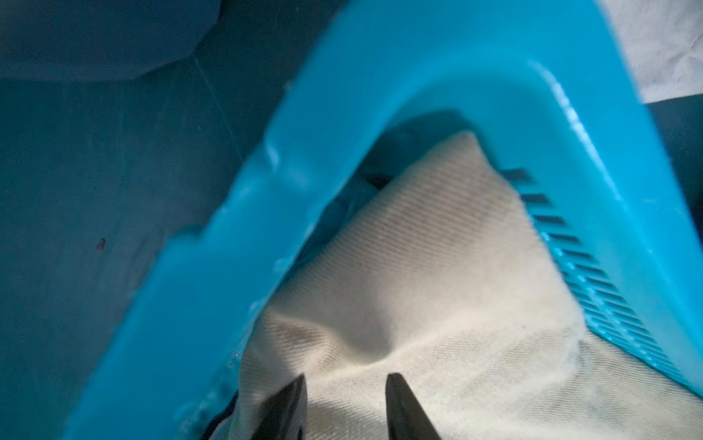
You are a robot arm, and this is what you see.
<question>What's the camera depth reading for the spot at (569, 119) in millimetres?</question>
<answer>50 mm</answer>
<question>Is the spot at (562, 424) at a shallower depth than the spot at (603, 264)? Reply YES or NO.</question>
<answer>NO</answer>
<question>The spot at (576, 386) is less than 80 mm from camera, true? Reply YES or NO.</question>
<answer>NO</answer>
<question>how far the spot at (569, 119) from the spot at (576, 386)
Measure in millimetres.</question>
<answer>171 mm</answer>
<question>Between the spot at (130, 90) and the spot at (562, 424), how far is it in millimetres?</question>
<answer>284 mm</answer>
